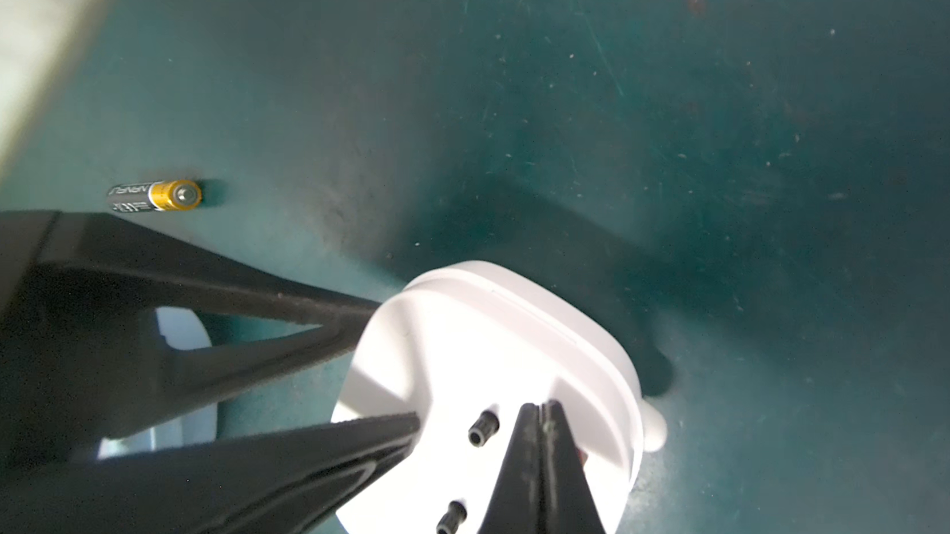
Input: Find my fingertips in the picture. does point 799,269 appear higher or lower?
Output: higher
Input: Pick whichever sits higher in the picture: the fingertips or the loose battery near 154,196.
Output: the loose battery near 154,196
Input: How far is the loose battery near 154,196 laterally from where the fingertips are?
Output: left by 18.8 centimeters
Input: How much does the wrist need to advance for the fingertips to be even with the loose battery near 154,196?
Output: 10.9 centimeters
